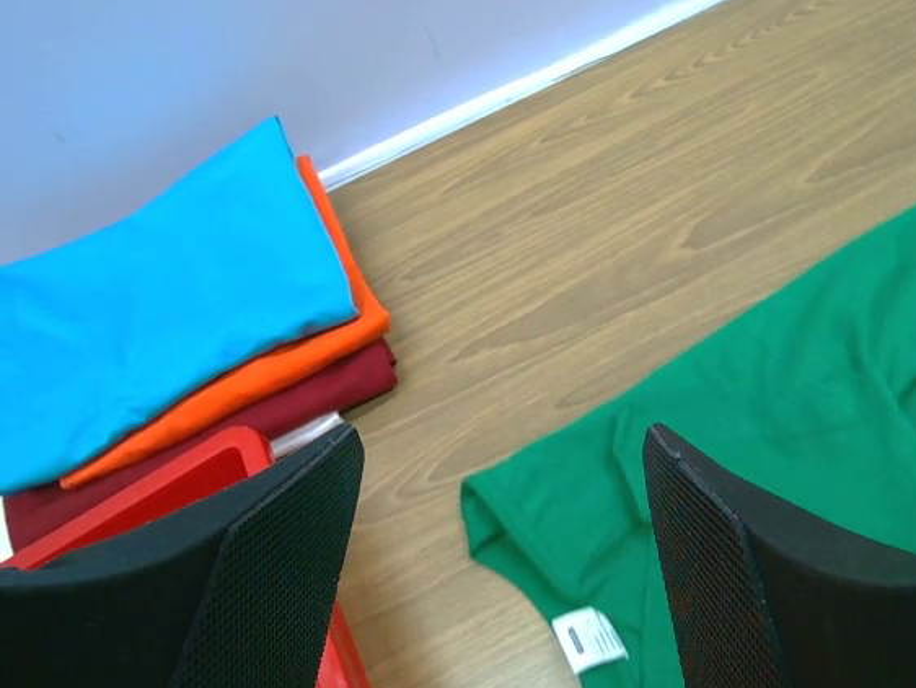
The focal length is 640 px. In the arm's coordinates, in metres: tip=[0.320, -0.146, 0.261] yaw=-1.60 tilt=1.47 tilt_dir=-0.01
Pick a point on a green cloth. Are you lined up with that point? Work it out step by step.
Green cloth: at (874, 393)
Where the gripper would land if lowered vertically: (604, 635)
Error right in the image: about 0.171 m
Error up in the image: about 0.126 m
Image right, in the arm's axes = (cos(yaw), sin(yaw)) = (cos(-1.60), sin(-1.60)) = (-0.029, -1.000)
Image up, in the arm's axes = (-sin(yaw), cos(yaw)) = (1.000, -0.029)
Move = error right * image right + error up * image up = 0.171 * (-0.029, -1.000) + 0.126 * (1.000, -0.029) = (0.121, -0.175) m
Target = tip + move = (0.320, -0.146) + (0.121, -0.175) = (0.441, -0.321) m
Distance to move = sqrt(0.121^2 + (-0.175)^2) = 0.213 m
Lined up (within 0.02 m)? 0.213 >= 0.02, so no
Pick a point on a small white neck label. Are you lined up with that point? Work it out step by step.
Small white neck label: at (589, 638)
Where the gripper would land if lowered vertically: (604, 635)
Error right in the image: about -0.008 m
Error up in the image: about 0.000 m
Image right, in the arm's axes = (cos(yaw), sin(yaw)) = (cos(-1.60), sin(-1.60)) = (-0.029, -1.000)
Image up, in the arm's axes = (-sin(yaw), cos(yaw)) = (1.000, -0.029)
Move = error right * image right + error up * image up = -0.008 * (-0.029, -1.000) + 0.000 * (1.000, -0.029) = (0.000, 0.008) m
Target = tip + move = (0.320, -0.146) + (0.000, 0.008) = (0.320, -0.138) m
Distance to move = sqrt(0.000^2 + 0.008^2) = 0.008 m
Lined up (within 0.02 m)? 0.008 < 0.02, so yes
